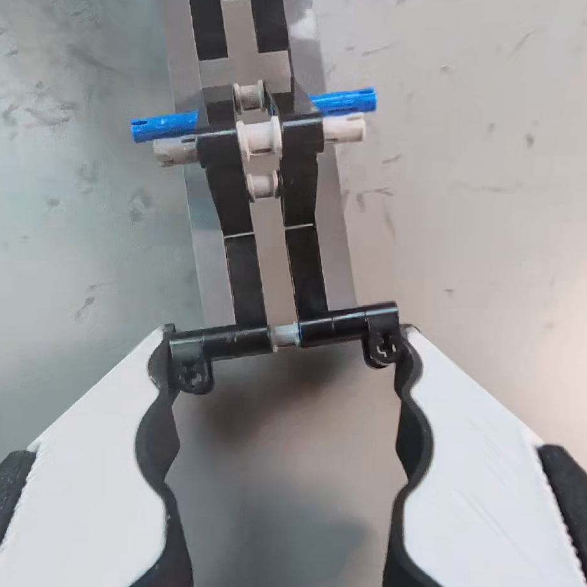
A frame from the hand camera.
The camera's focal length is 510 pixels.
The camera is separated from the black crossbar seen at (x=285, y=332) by 12.6 centimeters.
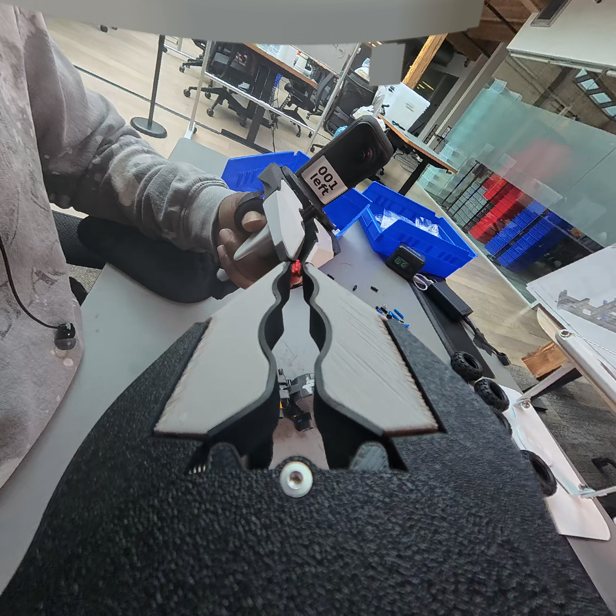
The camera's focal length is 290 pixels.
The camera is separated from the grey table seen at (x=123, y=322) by 29.2 centimeters.
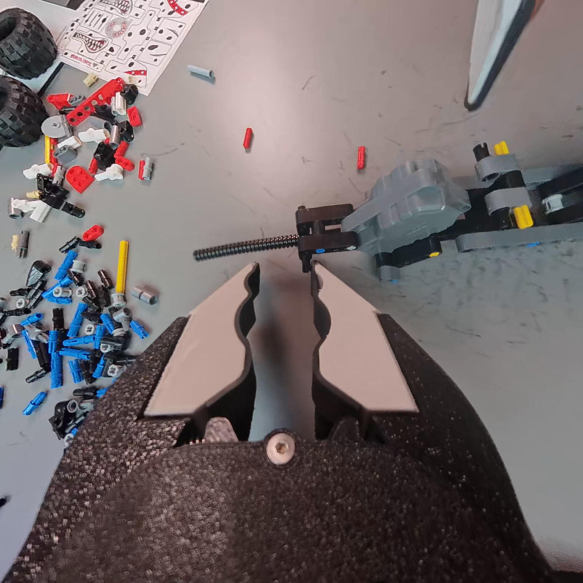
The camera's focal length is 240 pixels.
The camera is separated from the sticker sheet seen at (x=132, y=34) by 22.7 centimeters.
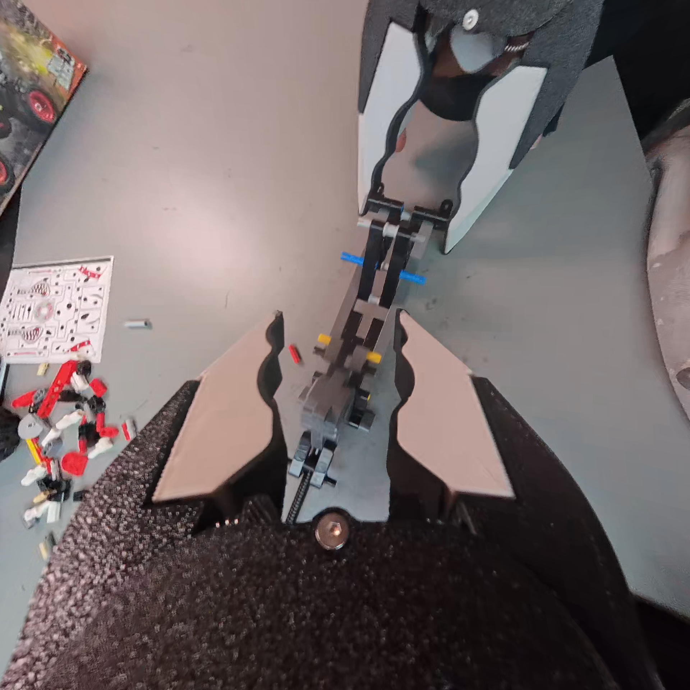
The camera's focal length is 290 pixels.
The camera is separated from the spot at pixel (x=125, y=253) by 28.4 centimeters.
